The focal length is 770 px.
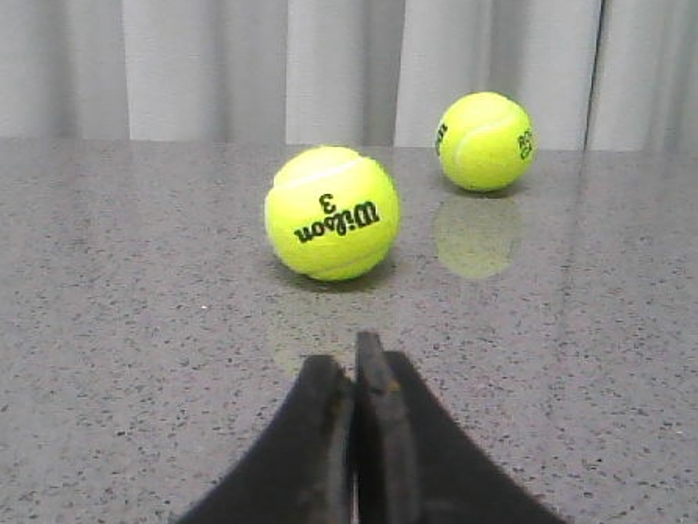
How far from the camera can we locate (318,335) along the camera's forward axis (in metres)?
0.34

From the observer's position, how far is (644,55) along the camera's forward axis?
0.62 metres

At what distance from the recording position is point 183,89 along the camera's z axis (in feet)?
2.12

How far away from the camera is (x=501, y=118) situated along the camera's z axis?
1.657ft

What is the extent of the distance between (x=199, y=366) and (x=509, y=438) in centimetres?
12.8

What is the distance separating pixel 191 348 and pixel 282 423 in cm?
24.5

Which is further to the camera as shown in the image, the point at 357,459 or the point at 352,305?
the point at 352,305

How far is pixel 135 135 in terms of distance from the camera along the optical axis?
66.0 cm

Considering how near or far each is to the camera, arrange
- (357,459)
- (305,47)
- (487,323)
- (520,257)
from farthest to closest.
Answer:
(305,47) → (520,257) → (487,323) → (357,459)

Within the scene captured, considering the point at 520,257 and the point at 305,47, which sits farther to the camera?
the point at 305,47

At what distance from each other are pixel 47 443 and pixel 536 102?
0.50 meters

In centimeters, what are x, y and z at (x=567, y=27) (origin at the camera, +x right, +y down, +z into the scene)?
(17.6, -19.0, 61.4)

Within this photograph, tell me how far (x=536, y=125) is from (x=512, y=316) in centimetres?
33.5

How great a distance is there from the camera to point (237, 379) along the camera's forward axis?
310mm

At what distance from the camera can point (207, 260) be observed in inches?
16.69

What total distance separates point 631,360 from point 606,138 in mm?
372

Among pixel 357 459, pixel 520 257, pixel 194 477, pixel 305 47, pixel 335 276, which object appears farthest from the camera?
pixel 305 47

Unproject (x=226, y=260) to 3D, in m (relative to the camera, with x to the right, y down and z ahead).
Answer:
(-0.068, -0.001, 0.424)

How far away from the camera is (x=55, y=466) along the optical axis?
0.854ft

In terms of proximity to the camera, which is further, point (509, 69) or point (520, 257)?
point (509, 69)

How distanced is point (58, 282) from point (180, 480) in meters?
0.18

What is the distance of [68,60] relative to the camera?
2.142 ft

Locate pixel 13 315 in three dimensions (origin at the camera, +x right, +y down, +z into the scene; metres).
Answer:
(-0.158, 0.025, 0.365)
